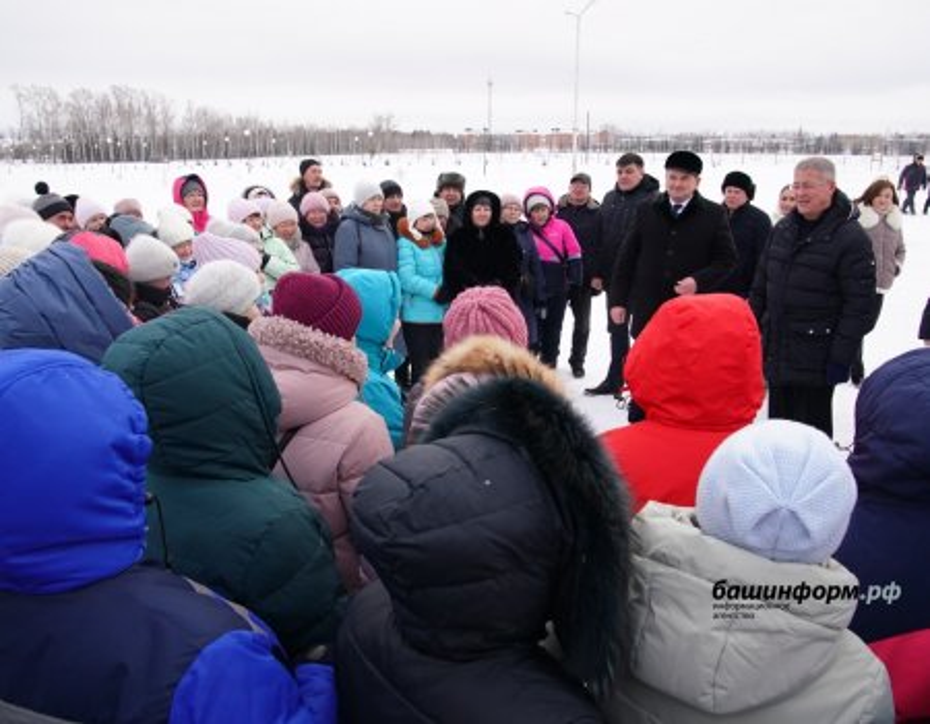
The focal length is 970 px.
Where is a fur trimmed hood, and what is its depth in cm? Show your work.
Pixel: (577, 511)
Edges: (511, 379), (623, 665)
Apparent span = √((623 − 511)² + (665 − 379)²) = 307 px
Physical span ≈ 43.8 cm
Depth = focal length × physical span ÷ apparent span = 970 × 43.8 ÷ 307 = 138.4 cm
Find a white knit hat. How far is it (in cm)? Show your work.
Pixel: (778, 493)
Edges: (701, 478), (852, 505)
Apparent span = √((852 − 701)² + (505 − 478)²) = 153 px
Physical span ≈ 22.9 cm
Depth = focal length × physical span ÷ apparent span = 970 × 22.9 ÷ 153 = 145.2 cm
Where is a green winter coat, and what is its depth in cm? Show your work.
Pixel: (226, 474)
Edges: (160, 321), (300, 648)
Apparent span = √((300 − 160)² + (648 − 321)²) = 356 px
Physical span ≈ 61.8 cm
Depth = focal length × physical span ÷ apparent span = 970 × 61.8 ÷ 356 = 168.4 cm
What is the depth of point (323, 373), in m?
2.182
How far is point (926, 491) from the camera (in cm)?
175.2
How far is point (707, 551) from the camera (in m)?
1.431
